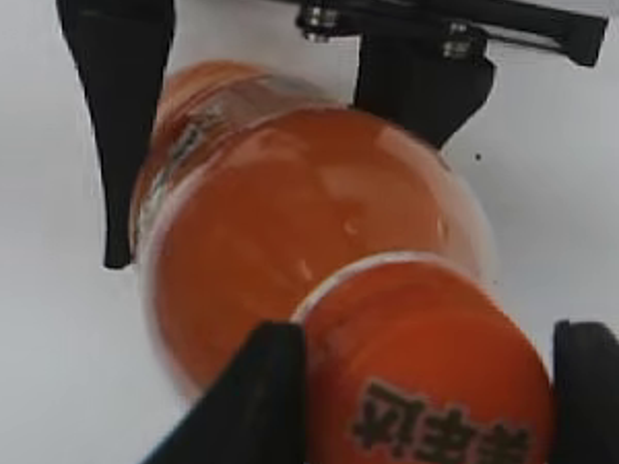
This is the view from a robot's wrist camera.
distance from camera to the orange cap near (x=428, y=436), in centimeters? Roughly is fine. Looks like 11cm.
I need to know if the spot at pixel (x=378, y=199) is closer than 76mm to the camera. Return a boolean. False
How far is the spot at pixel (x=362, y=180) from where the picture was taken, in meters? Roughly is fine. About 0.16m.
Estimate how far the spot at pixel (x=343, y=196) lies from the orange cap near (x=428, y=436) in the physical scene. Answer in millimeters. About 50mm.
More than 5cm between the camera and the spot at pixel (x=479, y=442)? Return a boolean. True
